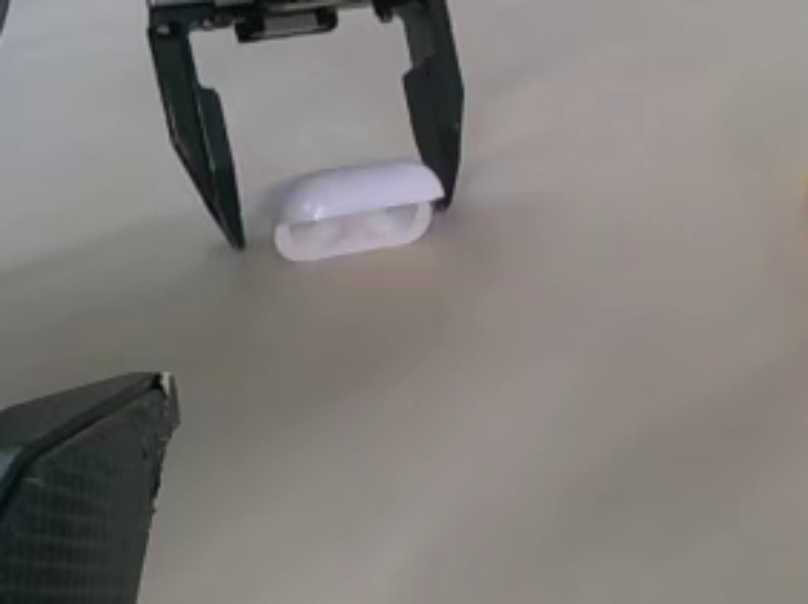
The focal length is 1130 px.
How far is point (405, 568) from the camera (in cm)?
27.2
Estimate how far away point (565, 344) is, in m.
0.35
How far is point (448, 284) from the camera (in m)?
0.38
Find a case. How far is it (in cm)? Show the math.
Pixel: (359, 204)
Edges: (276, 223), (443, 195)
Apparent size = sqrt((443 - 276)^2 + (223 - 195)^2) = 169 px
Physical size ≈ 5.9 cm
Depth = focal length * physical size / apparent size = 1130 * 5.9 / 169 = 39.4 cm
